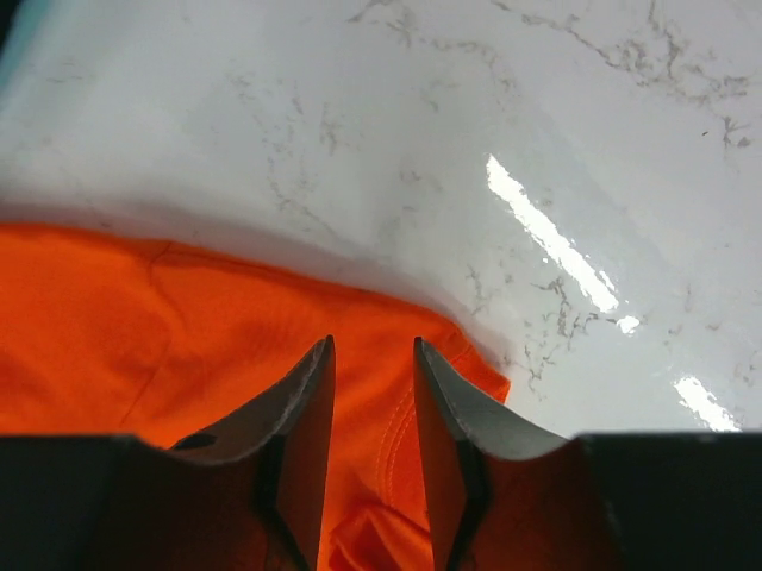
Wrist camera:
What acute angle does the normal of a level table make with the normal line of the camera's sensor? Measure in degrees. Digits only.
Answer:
22
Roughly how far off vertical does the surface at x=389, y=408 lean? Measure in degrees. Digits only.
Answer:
90
